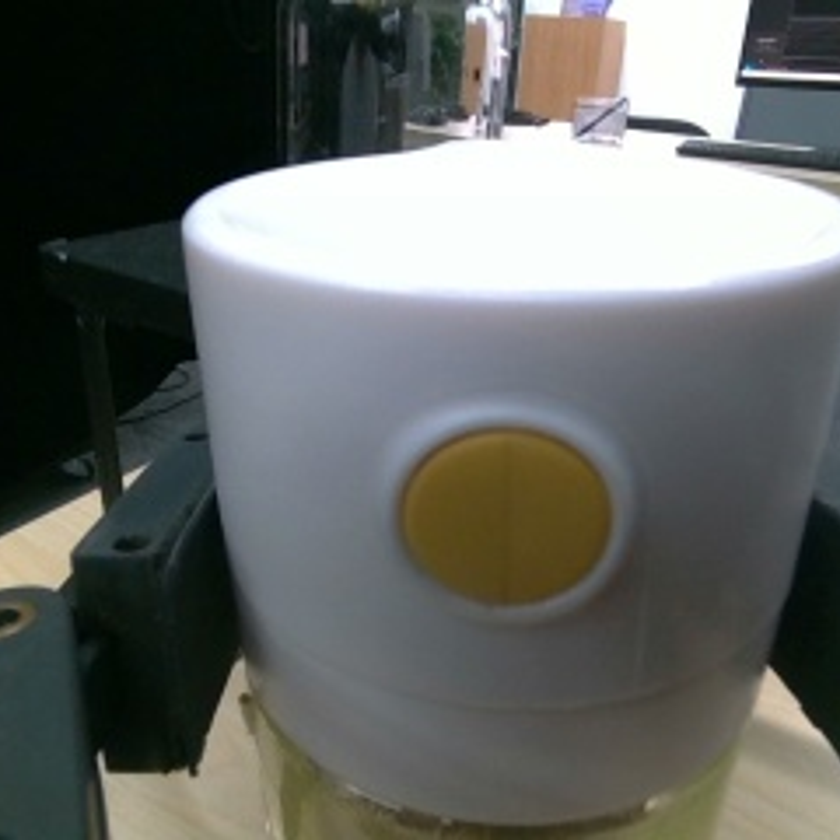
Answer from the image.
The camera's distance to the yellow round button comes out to 5.6 cm.
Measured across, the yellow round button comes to 1.5 cm.
